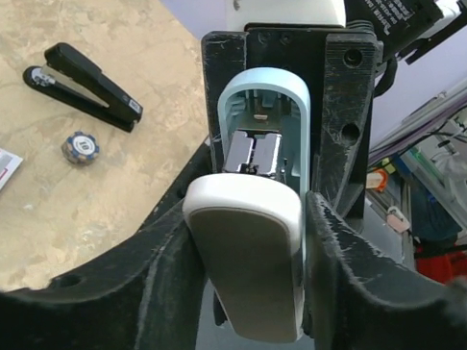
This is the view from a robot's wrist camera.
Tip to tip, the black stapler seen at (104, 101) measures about 13 cm.
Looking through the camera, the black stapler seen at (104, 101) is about 55 cm away.
